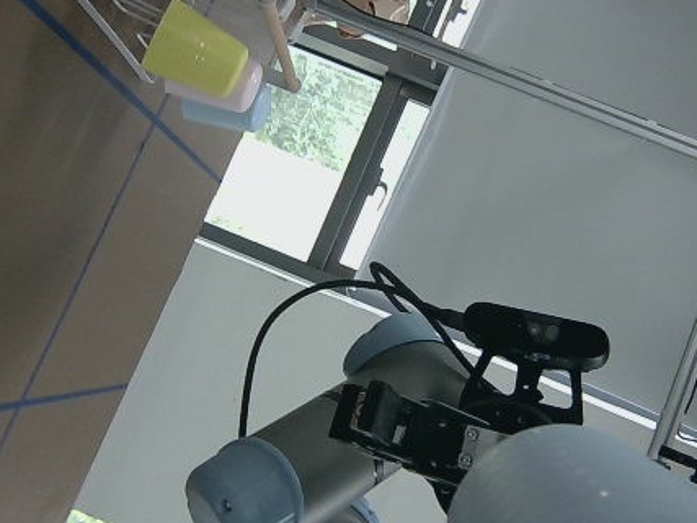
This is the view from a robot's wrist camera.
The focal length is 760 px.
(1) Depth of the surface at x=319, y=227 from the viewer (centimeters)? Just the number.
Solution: 286
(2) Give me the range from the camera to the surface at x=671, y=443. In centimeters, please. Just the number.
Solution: 137
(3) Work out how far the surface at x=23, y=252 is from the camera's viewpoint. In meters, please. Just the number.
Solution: 0.83
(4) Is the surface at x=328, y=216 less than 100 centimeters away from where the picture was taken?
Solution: no
